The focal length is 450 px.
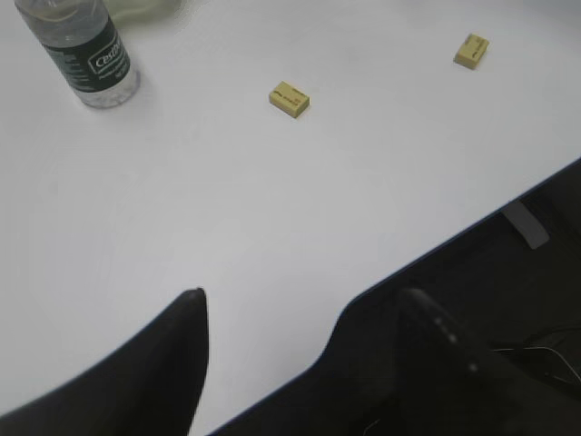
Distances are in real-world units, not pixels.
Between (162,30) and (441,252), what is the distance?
906 millimetres

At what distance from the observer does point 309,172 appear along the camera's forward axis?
0.377 metres

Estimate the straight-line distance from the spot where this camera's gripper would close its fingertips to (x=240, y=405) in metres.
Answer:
0.205

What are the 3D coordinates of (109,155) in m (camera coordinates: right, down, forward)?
(-0.156, -0.040, 0.387)

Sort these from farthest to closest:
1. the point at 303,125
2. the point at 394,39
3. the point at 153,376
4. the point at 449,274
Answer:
the point at 449,274 → the point at 394,39 → the point at 303,125 → the point at 153,376

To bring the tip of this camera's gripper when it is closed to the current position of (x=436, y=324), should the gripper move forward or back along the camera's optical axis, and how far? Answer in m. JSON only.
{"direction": "back", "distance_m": 0.024}

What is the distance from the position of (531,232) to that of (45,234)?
1.062 metres

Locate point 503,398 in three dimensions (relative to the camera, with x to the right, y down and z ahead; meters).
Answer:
(0.033, 0.031, 0.070)

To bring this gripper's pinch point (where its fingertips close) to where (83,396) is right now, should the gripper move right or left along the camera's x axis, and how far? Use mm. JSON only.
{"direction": "left", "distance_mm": 35}

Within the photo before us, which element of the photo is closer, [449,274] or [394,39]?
[394,39]

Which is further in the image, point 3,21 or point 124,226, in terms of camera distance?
point 3,21

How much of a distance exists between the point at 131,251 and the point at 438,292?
0.860 metres

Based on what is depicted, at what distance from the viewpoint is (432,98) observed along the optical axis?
412 mm

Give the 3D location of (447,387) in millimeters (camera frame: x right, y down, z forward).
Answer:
(29, 35, 85)

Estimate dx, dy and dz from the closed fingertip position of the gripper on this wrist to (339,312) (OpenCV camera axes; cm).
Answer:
(3.2, 4.4, 20.3)

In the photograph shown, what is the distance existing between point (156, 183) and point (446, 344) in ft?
1.058

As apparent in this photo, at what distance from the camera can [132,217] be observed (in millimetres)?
360

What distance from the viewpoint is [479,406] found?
0.070m

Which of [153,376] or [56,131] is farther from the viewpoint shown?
[56,131]

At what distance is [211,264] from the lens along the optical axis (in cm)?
34.0

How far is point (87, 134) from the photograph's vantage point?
398 mm

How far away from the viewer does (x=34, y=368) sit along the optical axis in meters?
0.307

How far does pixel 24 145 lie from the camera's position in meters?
0.393

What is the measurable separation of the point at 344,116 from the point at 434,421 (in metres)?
0.335

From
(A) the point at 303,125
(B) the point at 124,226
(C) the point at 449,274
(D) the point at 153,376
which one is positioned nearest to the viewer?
(D) the point at 153,376

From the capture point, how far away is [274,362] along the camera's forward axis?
30.8 centimetres

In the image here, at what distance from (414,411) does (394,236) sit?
251mm
